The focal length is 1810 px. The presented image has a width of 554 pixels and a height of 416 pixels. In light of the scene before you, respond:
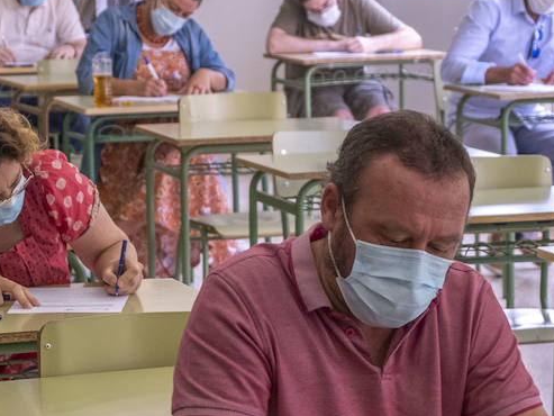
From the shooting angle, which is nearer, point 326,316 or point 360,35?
point 326,316

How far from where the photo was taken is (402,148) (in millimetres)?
2200

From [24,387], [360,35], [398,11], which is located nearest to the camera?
[24,387]

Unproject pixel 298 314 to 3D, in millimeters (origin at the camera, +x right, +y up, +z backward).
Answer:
(27, -131, -2248)

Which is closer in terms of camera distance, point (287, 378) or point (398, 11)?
point (287, 378)

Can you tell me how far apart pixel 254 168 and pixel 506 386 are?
10.8 ft

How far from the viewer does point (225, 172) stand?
6736mm

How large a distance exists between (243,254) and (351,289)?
0.61 feet

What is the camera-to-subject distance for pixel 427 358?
7.49ft

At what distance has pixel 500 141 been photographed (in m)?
7.24

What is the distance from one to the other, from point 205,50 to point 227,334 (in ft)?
17.1

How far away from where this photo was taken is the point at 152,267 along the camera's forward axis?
6357mm

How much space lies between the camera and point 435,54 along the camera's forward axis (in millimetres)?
8659

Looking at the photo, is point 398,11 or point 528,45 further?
point 398,11

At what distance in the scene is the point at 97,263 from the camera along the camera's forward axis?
371 centimetres

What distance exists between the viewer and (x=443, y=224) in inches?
87.3

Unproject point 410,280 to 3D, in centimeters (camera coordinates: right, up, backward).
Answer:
(16, -9, -220)

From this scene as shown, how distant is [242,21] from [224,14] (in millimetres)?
133

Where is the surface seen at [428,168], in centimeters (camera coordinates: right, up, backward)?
(18, 5, -220)

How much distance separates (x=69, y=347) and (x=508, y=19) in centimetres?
499

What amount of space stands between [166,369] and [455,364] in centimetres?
81

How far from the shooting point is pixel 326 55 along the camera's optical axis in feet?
27.8

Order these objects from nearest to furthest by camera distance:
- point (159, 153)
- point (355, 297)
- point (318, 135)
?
point (355, 297), point (318, 135), point (159, 153)
